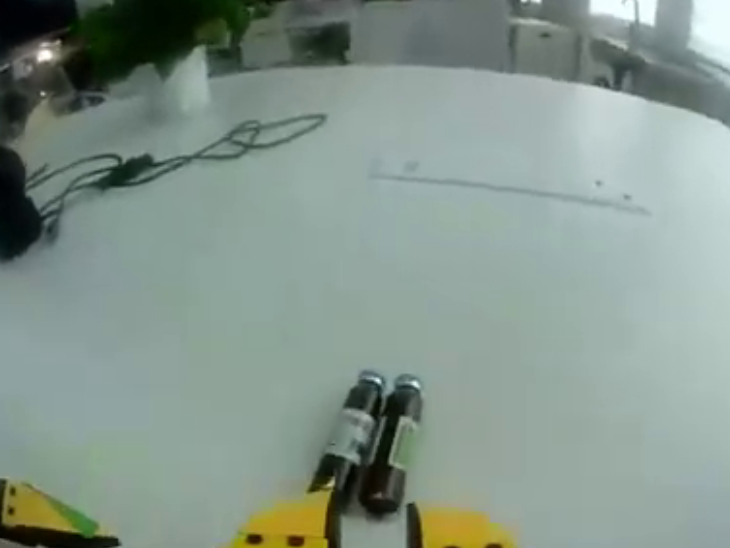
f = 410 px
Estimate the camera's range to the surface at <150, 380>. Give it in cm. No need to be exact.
22 cm
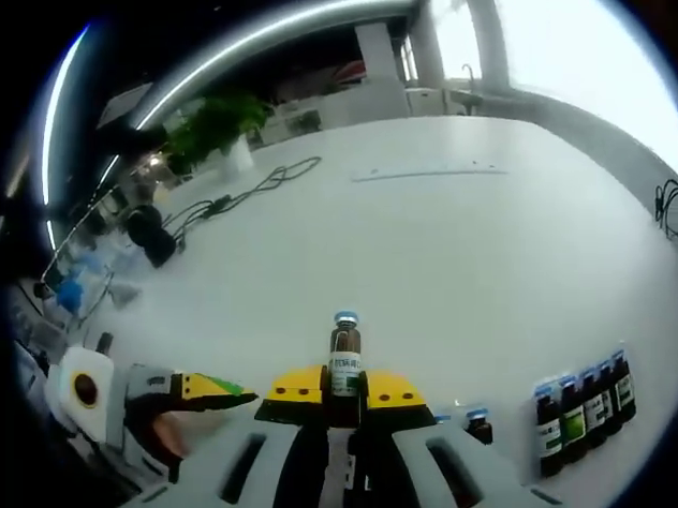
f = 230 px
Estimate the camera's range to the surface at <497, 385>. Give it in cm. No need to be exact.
11 cm
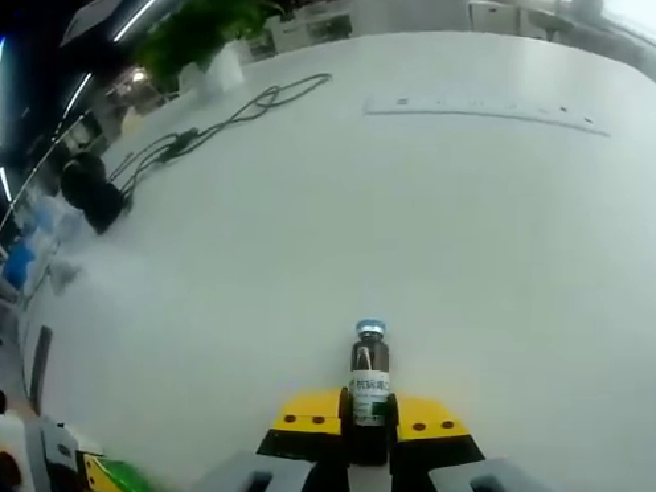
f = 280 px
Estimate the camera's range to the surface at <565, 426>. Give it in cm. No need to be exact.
7 cm
